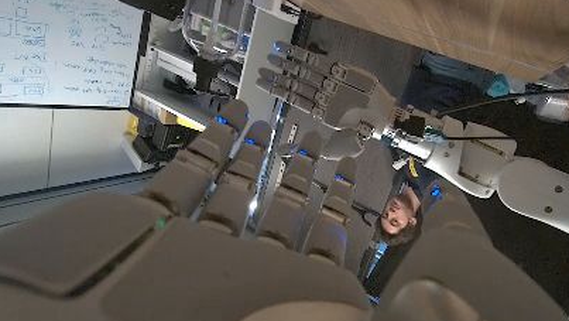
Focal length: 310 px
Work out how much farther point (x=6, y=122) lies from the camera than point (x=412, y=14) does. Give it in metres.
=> around 1.51 m
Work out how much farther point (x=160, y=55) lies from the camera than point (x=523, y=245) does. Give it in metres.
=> around 0.63 m
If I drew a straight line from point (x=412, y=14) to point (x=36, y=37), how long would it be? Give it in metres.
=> around 2.00 m
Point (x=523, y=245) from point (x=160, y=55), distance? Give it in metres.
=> around 2.53 m
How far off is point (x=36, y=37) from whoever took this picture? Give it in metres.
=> around 1.80 m
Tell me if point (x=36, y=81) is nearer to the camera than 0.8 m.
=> no
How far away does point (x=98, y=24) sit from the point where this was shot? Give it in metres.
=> around 1.97 m
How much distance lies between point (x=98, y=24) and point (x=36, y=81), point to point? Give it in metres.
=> around 0.42 m
